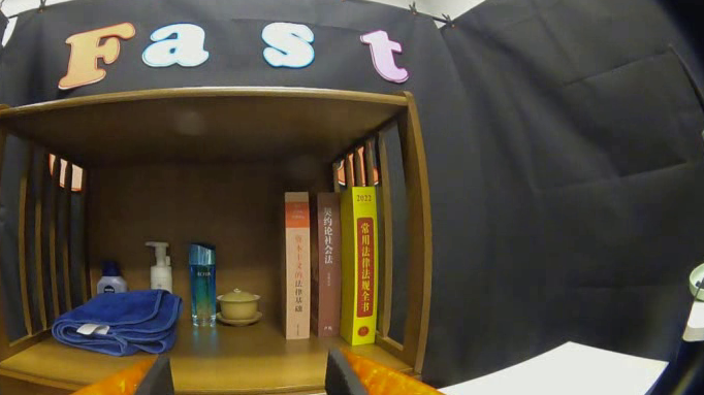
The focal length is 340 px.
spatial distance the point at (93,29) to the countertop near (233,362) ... 56.0 inches
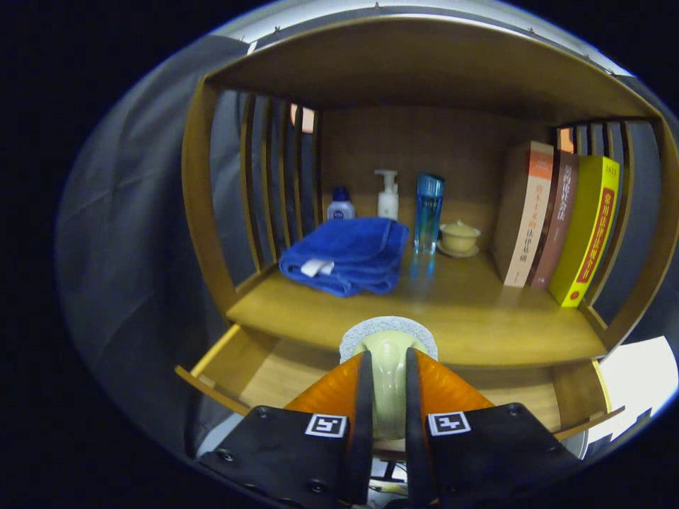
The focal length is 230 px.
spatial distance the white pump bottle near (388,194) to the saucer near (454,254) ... 8.0 inches
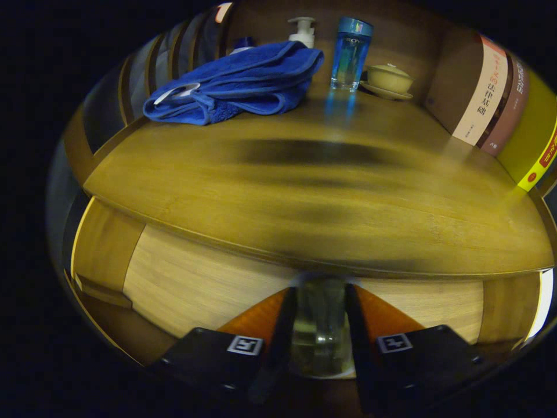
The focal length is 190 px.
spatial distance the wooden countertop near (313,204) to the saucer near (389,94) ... 11.1 inches
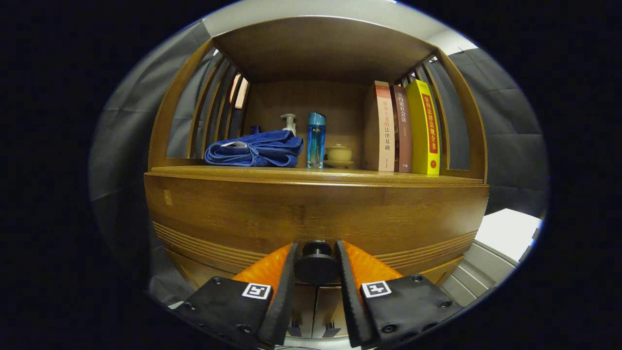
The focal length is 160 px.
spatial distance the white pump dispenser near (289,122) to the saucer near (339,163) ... 8.8 inches
